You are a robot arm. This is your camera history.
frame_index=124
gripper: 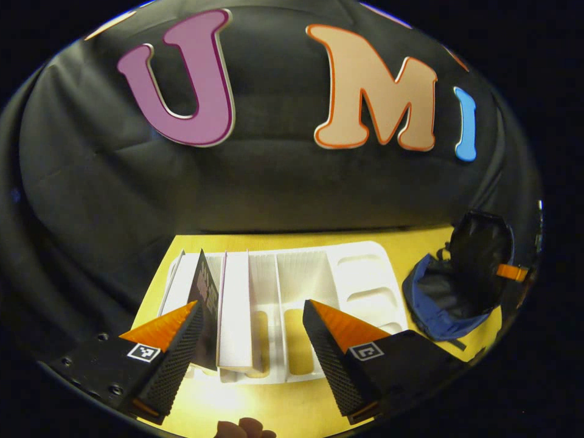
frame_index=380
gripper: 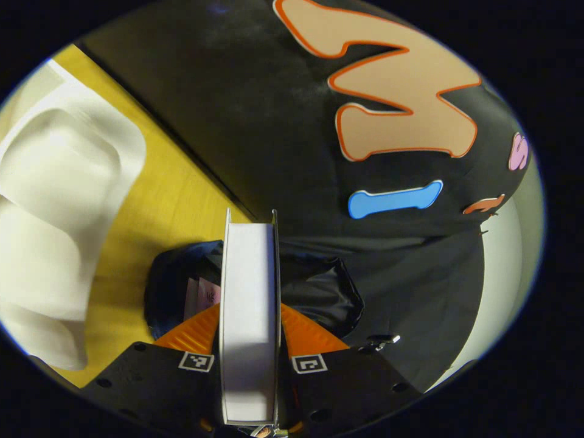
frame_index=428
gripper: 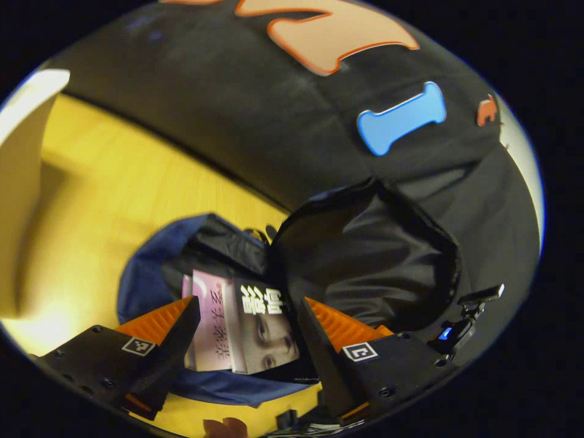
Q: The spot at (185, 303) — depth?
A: 0.115 meters
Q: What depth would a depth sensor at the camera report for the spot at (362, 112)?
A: 0.286 meters
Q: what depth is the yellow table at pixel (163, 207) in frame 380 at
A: 0.316 meters
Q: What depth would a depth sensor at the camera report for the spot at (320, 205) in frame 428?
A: 0.246 meters
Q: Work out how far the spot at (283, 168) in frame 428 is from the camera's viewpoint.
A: 0.391 meters
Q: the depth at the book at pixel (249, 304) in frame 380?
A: 0.105 meters
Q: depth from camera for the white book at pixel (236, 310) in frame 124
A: 0.175 meters
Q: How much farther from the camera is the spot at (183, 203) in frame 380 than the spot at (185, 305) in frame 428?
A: 0.258 meters
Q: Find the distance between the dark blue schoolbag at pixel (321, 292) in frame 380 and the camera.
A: 0.341 meters
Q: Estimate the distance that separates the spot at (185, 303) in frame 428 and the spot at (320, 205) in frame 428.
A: 0.195 meters
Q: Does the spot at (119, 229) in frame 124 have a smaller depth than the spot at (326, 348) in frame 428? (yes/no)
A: No
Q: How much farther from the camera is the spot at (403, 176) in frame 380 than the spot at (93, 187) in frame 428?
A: 0.171 meters
